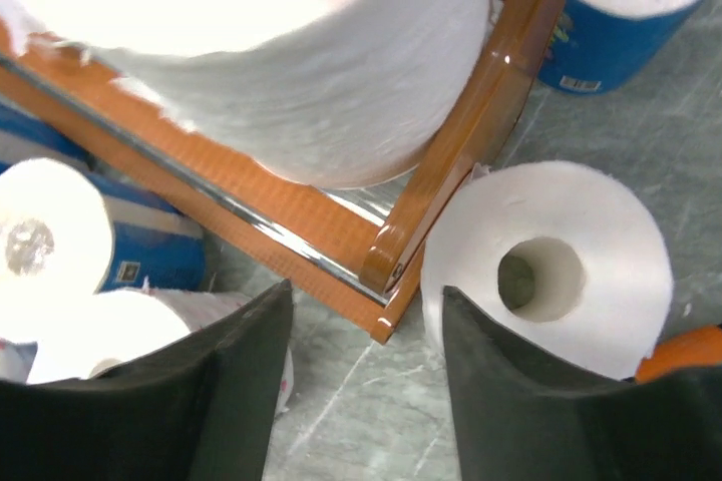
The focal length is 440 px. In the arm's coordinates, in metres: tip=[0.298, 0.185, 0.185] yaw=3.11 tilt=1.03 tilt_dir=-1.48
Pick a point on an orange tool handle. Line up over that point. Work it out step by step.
Orange tool handle: pixel (691, 346)
Where the gripper would land: (372, 293)
Gap right in the image ≈ 0.169 m
Gap up in the image ≈ -0.030 m
Image right, in the arm's axes = (cos(yaw), sin(yaw)) = (cos(3.11), sin(3.11)) = (-1.000, 0.032)
Image up, in the arm's axes = (-sin(yaw), cos(yaw)) = (-0.032, -1.000)
Move = gap right × image right + gap up × image up = 0.169 × (-1.000, 0.032) + (-0.030) × (-0.032, -1.000) = (-0.168, 0.035) m
Goal = tip + move = (0.298, 0.185) + (-0.168, 0.035) = (0.130, 0.220) m
Distance to move = √((-0.168)² + 0.035²) = 0.172 m
Lined up to begin with (within 0.02 m)? 0.172 ≥ 0.02, so no
